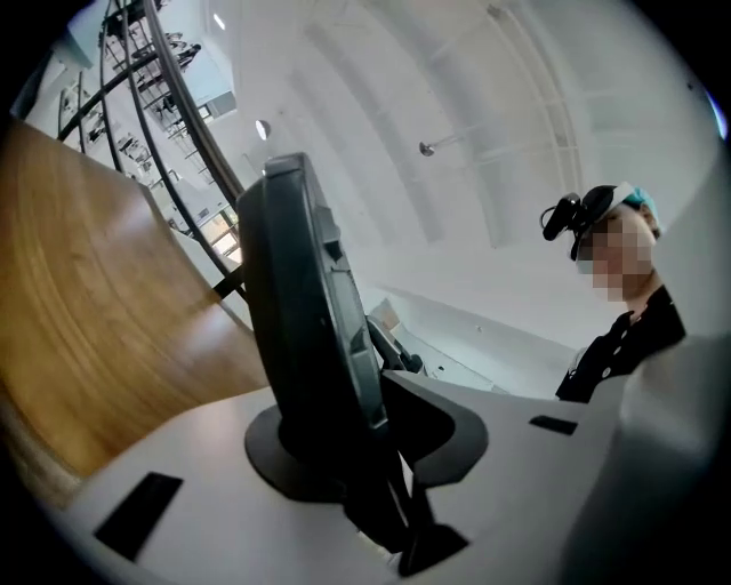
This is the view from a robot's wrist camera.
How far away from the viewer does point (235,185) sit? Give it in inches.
Looks like 20.3 in.
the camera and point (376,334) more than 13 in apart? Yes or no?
No
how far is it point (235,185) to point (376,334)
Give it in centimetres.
Looks like 74.8 cm.
